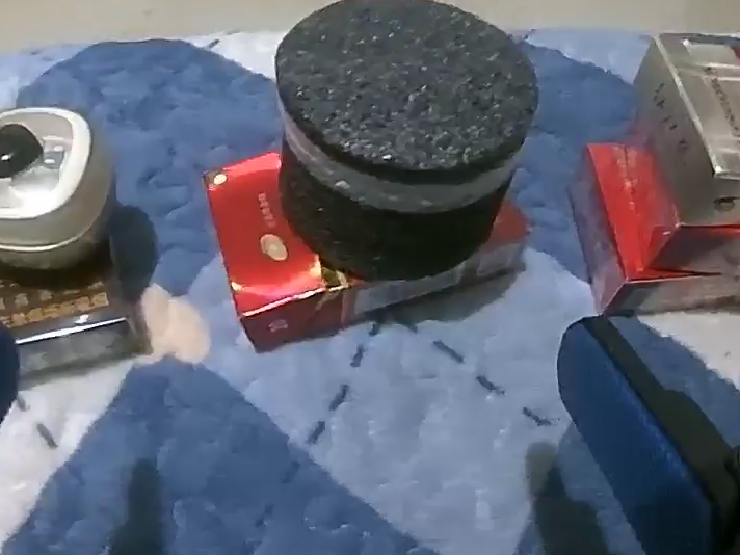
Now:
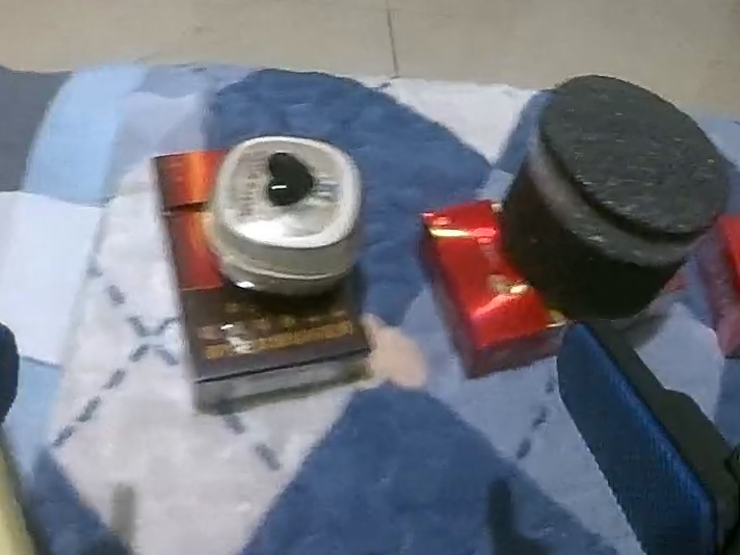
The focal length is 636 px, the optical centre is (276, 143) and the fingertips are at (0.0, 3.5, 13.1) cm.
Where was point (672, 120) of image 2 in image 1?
[453, 36]
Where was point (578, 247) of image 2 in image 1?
[330, 196]
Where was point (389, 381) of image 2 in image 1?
[169, 356]
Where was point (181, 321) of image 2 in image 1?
out of view
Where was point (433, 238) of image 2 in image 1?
[211, 198]
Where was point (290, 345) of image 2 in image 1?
[45, 319]
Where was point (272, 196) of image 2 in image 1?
out of view
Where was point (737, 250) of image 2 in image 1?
[608, 185]
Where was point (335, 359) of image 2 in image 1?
[94, 332]
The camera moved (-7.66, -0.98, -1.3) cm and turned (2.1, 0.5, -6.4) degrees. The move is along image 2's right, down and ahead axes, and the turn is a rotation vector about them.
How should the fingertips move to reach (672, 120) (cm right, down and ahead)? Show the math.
In image 1: (453, 36)
Lens distortion: too large to triangulate
Depth ≈ 17.7 cm
Right of the camera ≈ 12.8 cm
Down from the camera ≈ -0.7 cm
From the fingertips = (right, down, depth) - fingertips = (12.8, -0.7, 17.7) - (0.0, 3.5, 13.1) = (12.8, -4.2, 4.6) cm
Between the fingers? no
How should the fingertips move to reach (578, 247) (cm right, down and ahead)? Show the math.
In image 1: (330, 196)
Lens distortion: too large to triangulate
Depth ≈ 16.5 cm
Right of the camera ≈ 8.6 cm
Down from the camera ≈ 3.0 cm
From the fingertips = (right, down, depth) - fingertips = (8.6, 3.0, 16.5) - (0.0, 3.5, 13.1) = (8.6, -0.5, 3.4) cm
Between the fingers? no
